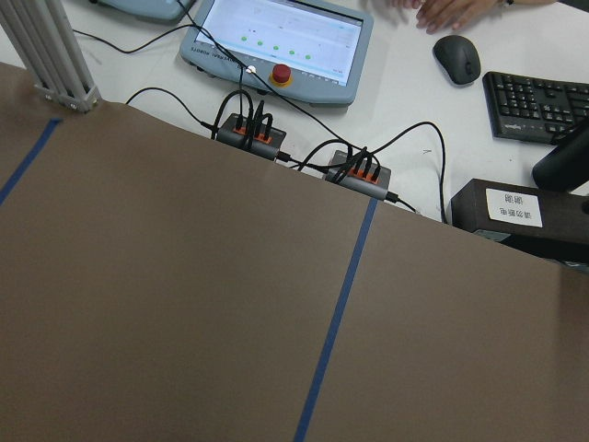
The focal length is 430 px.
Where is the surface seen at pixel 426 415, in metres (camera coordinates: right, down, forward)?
(0.136, 0.204, 0.442)

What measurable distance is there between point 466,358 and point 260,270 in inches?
9.78

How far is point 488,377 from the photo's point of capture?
0.467 metres

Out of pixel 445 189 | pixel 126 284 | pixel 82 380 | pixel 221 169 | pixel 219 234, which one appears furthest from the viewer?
pixel 445 189

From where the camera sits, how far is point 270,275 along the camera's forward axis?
18.88 inches

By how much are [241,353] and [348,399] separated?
0.120m

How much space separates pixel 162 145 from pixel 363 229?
0.269 metres

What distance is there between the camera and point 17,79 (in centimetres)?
53.5

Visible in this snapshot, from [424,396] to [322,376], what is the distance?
11.1 centimetres

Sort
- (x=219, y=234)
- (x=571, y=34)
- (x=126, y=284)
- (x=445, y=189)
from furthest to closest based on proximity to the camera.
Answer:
(x=571, y=34) → (x=445, y=189) → (x=219, y=234) → (x=126, y=284)

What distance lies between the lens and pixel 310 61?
28.17 inches

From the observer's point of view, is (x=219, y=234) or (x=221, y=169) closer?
(x=219, y=234)

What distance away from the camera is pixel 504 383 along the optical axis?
1.531 feet

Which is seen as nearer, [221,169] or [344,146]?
[221,169]

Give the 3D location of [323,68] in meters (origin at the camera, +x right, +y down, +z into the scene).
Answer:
(0.047, -0.253, 0.712)

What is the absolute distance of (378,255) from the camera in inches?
20.00

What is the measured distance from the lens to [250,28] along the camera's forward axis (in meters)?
0.730

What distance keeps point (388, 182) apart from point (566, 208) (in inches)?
10.10

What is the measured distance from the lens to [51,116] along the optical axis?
52.1 cm

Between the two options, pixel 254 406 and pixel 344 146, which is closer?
pixel 254 406

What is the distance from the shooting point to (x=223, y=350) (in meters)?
0.441

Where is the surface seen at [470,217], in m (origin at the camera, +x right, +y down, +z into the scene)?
(0.249, -0.003, 0.604)

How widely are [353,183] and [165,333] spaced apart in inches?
13.29
